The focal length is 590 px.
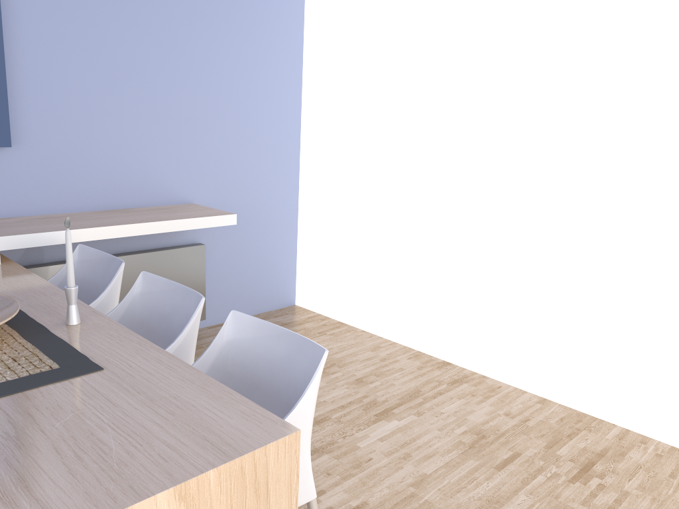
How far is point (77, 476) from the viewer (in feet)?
3.64

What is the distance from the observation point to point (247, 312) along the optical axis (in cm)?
418

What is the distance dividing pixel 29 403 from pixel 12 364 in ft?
0.83

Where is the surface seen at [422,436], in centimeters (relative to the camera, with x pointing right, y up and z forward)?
(38, -83, 270)

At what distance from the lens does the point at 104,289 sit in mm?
2591

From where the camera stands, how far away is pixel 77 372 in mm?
1535

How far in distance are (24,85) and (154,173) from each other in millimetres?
818

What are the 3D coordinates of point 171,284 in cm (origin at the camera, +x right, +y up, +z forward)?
(-63, -11, 222)

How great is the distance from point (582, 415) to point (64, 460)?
101 inches

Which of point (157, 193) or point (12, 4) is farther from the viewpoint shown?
point (157, 193)

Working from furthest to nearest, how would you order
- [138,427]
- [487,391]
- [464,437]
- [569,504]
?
[487,391] → [464,437] → [569,504] → [138,427]

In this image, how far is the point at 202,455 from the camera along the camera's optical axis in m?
1.20

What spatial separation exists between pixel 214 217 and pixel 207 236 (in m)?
0.57

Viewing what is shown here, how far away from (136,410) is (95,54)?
2387 mm

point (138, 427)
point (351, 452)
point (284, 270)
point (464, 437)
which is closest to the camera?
point (138, 427)

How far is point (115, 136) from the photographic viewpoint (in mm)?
3260

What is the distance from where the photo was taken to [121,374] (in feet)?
5.07

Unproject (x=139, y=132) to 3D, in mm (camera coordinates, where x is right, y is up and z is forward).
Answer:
(-1141, 698, 3356)

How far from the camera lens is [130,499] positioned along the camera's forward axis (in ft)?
3.45

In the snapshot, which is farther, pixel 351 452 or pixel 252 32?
pixel 252 32

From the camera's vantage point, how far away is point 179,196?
362cm

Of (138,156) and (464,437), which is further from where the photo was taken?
(138,156)

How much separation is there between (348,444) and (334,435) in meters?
0.10
